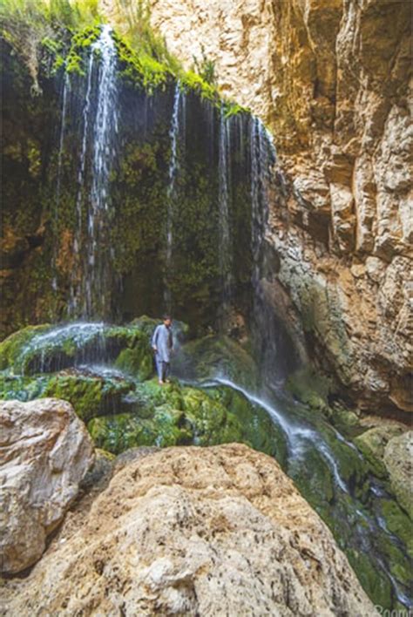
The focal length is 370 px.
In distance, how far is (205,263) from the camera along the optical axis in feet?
32.6

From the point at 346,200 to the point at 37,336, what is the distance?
655 centimetres

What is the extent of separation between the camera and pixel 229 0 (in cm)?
1234

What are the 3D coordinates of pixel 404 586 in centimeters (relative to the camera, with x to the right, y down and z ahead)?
(242, 340, 451)

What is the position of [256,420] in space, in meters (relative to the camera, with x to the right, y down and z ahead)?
(0.84, 1.88, 6.19)

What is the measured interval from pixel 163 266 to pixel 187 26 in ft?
30.0

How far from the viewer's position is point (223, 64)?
12086mm

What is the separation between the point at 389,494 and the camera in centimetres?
615

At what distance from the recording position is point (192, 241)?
9.72 meters

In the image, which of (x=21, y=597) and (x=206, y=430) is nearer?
(x=21, y=597)

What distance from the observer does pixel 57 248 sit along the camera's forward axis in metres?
8.38

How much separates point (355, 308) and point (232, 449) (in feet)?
19.0

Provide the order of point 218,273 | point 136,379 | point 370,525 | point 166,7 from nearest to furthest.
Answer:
point 370,525 < point 136,379 < point 218,273 < point 166,7

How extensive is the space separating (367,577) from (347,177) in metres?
6.79

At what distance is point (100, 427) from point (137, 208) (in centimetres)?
591

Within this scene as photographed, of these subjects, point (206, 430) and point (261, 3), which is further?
point (261, 3)

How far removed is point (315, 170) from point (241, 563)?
8377mm

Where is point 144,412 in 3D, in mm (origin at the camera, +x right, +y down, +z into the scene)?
(-886, 1481, 5250)

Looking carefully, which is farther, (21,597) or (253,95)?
(253,95)

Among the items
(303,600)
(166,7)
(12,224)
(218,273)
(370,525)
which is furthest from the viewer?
(166,7)

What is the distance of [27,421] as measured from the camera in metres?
2.68

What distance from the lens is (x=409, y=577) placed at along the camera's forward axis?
4.62m

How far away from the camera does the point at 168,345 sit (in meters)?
6.47
